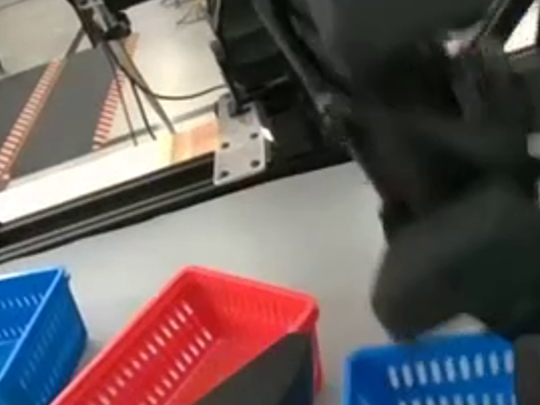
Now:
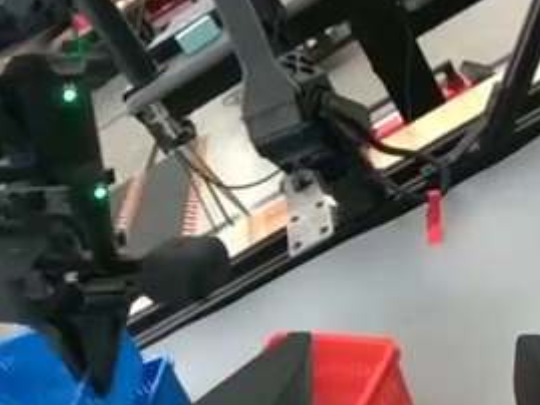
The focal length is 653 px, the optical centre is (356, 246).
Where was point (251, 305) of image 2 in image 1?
[162, 229]
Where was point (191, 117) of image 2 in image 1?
[128, 11]
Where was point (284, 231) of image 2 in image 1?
[210, 156]
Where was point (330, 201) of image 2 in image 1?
[266, 134]
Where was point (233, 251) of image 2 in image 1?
[150, 168]
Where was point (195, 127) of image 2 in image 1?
[130, 23]
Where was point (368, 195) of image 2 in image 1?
[306, 136]
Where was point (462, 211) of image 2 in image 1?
hidden
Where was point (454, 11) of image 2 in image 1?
out of view
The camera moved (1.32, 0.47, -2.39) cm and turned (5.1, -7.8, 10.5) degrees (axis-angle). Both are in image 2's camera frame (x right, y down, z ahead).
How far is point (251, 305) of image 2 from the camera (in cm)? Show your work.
Same point in image 1: (162, 229)
Lens distortion: small
Corrected for the turn = (162, 229) rotated by (-5.1, 7.8, -10.5) degrees = (260, 313)
Disparity in x = 260 - 251 = 9 px, too small to triangulate
Depth ≈ 62.4 cm
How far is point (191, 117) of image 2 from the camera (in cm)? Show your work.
Same point in image 1: (128, 11)
Lens distortion: small
Corrected for the turn = (128, 11) rotated by (-5.1, 7.8, -10.5) degrees = (197, 117)
Disparity in x = 197 - 191 = 6 px, too small to triangulate
Depth ≈ 103.9 cm
